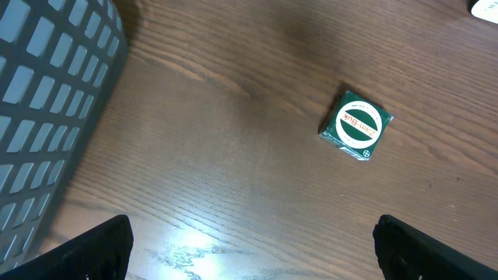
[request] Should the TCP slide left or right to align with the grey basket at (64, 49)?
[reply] Left.
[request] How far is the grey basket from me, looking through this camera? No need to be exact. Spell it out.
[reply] Twenty centimetres.
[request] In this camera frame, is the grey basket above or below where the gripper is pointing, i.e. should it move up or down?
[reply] Up.
